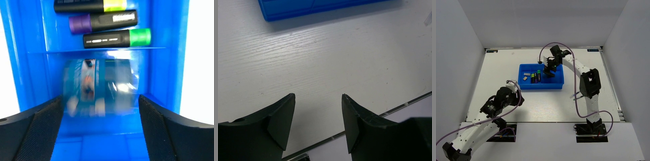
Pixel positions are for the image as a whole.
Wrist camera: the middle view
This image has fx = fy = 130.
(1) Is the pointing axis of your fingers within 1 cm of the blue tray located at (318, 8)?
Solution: no
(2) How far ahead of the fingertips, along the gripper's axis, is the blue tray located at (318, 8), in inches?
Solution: 7.0 in
